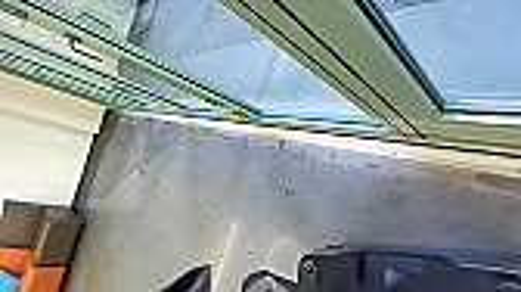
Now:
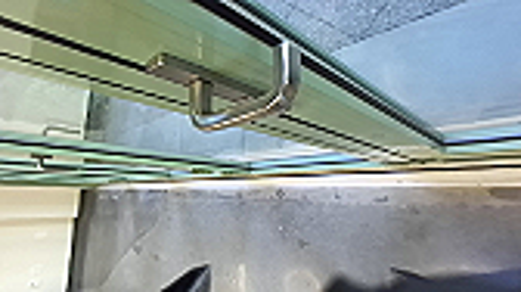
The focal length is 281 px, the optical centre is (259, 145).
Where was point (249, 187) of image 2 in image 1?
[255, 134]
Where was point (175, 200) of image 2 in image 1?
[186, 134]
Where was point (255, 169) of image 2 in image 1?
[265, 115]
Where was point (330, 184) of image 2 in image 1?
[329, 143]
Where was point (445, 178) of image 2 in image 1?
[438, 156]
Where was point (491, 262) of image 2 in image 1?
[455, 239]
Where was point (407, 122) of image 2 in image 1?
[402, 59]
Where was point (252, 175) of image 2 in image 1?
[261, 121]
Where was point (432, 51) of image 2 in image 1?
[468, 31]
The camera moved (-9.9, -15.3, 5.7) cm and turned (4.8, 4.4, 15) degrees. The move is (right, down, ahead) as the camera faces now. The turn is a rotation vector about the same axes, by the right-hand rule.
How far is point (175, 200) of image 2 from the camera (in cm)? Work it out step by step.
In image 1: (186, 134)
Lens distortion: small
Without the rotation = (186, 134) rotated by (-4.8, -4.4, -15) degrees = (165, 180)
Shift in y = 180 − 200 = -20 px
Pixels from centre = 180 − 145 = 35 px
Depth = (focal length × move down − pixels from centre × move ahead) / shift = (281 × (-15.3) − 35 × 5.7) / (-20) = (-4299.3 − 199.5) / (-20) = -4498.8 / (-20) = 224.9 cm
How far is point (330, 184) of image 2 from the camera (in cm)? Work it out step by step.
In image 1: (329, 143)
Lens distortion: small
Without the rotation = (329, 143) rotated by (-4.8, -4.4, -15) degrees = (307, 151)
Shift in y = 151 − 184 = -33 px
Pixels from centre = 151 − 145 = 6 px
Depth = (focal length × move down − pixels from centre × move ahead) / shift = (281 × (-15.3) − 6 × 5.7) / (-33) = (-4299.3 − 34.2) / (-33) = -4333.5 / (-33) = 131.3 cm
